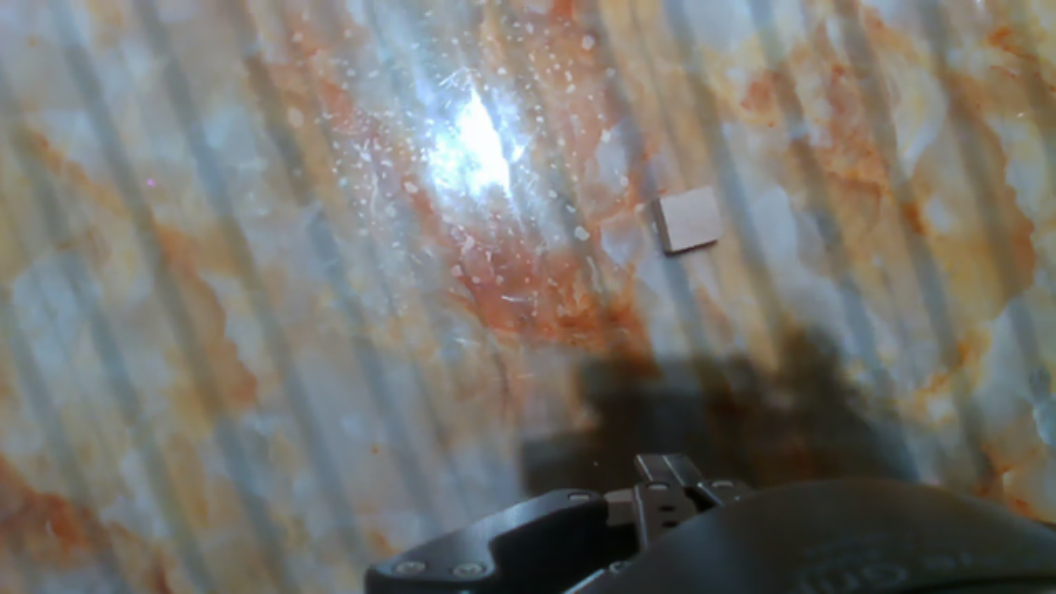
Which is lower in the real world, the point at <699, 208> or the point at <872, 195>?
point at <872, 195>
